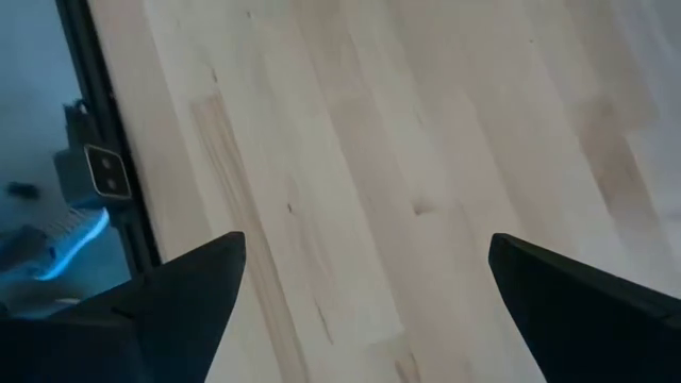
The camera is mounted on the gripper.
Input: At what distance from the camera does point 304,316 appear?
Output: ~31.4 centimetres
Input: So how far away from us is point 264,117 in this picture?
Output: ~33.3 centimetres
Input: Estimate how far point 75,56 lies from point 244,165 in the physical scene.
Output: ~19.2 centimetres
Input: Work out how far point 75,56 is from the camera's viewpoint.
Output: ~32.6 centimetres
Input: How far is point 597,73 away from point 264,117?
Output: ~34.9 centimetres
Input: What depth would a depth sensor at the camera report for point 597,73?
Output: ~35.9 centimetres
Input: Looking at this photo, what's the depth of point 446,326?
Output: ~32.0 centimetres
